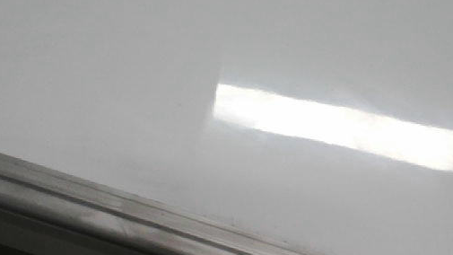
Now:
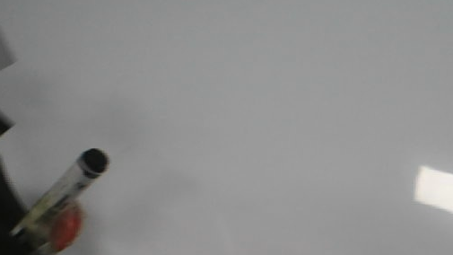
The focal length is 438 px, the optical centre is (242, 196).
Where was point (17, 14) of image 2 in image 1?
out of view
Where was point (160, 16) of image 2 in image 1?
out of view
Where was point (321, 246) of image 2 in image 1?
out of view
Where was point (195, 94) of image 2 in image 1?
out of view
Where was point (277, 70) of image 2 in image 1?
out of view
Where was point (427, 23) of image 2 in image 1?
out of view
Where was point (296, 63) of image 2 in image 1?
out of view
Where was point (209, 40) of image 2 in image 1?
out of view
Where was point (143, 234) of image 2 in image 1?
out of view
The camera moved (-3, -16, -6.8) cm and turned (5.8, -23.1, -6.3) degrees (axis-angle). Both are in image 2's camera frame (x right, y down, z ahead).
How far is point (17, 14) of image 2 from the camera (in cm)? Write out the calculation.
Match in image 1: out of view, so can't triangulate
Estimated depth ≈ 54.8 cm
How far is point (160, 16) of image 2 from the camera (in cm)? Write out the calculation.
Match in image 1: out of view, so can't triangulate
Estimated depth ≈ 46.2 cm
